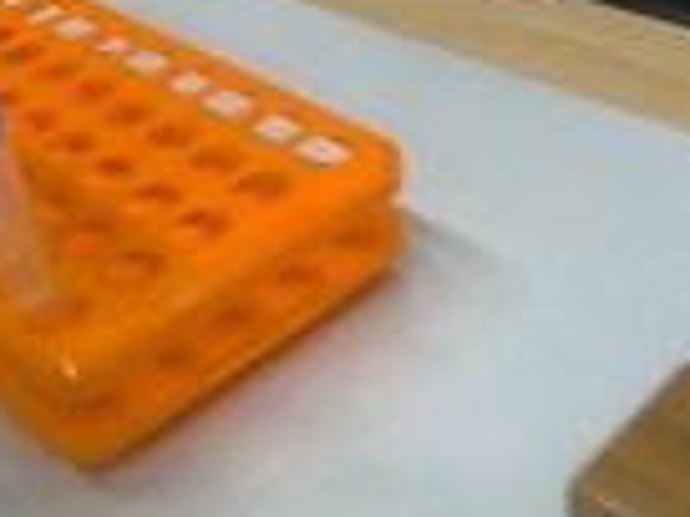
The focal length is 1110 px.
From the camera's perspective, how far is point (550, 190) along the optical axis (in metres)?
0.373

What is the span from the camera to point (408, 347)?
32.2 cm

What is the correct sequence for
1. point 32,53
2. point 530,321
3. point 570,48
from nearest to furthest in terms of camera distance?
point 530,321
point 32,53
point 570,48

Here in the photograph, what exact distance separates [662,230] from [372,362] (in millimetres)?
104

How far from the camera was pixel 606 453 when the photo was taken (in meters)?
0.171

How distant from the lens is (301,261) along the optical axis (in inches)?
12.76

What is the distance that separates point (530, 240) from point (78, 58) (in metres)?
0.166

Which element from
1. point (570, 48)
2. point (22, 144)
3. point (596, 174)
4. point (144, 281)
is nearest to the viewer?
point (144, 281)

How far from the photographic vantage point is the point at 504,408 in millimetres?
298

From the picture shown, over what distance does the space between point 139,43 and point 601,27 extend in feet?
0.703

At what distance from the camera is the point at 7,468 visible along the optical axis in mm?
306

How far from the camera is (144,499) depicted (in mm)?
290

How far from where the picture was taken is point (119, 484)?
29.6cm

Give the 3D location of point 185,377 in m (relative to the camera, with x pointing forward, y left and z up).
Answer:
(0.297, 0.043, -0.032)

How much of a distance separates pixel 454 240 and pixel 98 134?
0.381ft

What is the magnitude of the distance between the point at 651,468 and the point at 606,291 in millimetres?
167

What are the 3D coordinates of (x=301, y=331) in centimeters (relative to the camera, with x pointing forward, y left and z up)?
(33.4, 1.3, -2.3)

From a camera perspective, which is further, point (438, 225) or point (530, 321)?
point (438, 225)

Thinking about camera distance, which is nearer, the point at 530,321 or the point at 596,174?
the point at 530,321

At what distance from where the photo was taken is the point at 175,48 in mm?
383

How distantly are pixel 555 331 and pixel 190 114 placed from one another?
13.0 cm

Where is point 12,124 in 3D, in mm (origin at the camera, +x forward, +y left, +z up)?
(362, 106, 42)

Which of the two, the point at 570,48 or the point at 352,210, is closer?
the point at 352,210
